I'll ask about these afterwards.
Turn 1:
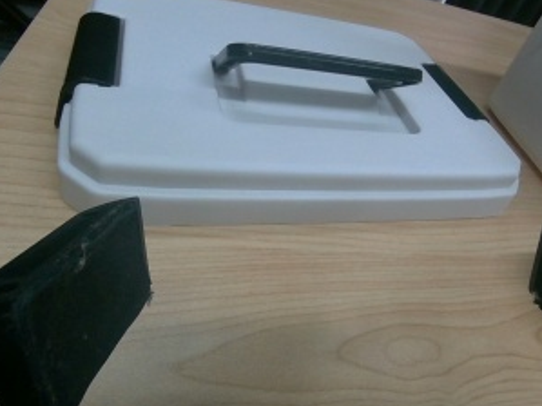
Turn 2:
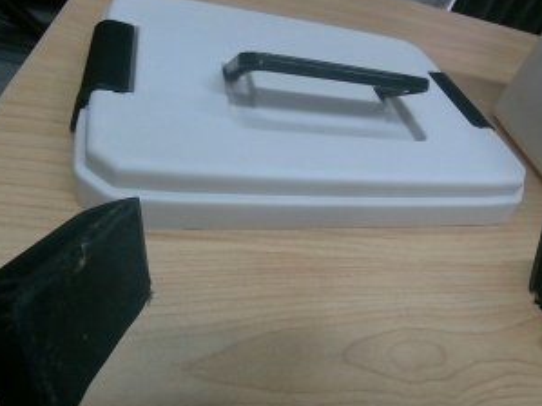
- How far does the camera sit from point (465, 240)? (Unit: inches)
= 8.1
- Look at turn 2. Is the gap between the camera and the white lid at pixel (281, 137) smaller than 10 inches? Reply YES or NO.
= YES
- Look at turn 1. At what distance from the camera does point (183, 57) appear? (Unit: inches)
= 8.3
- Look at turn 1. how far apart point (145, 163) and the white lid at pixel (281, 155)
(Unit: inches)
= 2.2
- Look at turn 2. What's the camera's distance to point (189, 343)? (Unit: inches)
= 5.5
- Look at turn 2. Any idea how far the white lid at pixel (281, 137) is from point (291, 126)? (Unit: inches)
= 0.8
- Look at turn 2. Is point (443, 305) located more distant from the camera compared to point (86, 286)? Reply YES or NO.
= YES
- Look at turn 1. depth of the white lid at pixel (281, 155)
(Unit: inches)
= 6.8
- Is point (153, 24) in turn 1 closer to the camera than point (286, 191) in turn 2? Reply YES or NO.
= NO
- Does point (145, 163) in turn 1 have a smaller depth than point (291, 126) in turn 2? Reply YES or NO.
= YES
